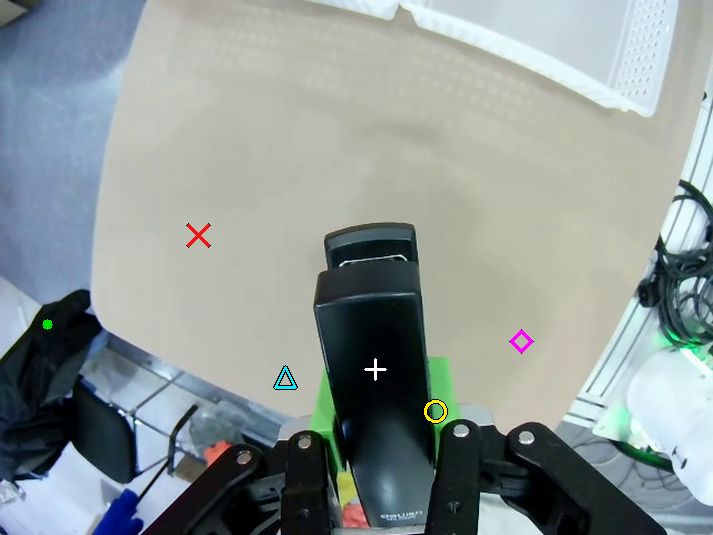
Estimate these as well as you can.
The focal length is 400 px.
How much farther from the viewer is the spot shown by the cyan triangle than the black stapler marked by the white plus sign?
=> Roughly 333 mm.
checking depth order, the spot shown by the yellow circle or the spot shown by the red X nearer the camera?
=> The spot shown by the yellow circle is nearer the lens.
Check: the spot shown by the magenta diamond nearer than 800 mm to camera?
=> yes
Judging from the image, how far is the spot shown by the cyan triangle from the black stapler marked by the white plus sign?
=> Just about 355 mm.
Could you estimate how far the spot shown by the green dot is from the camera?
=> It's 1213 mm away.
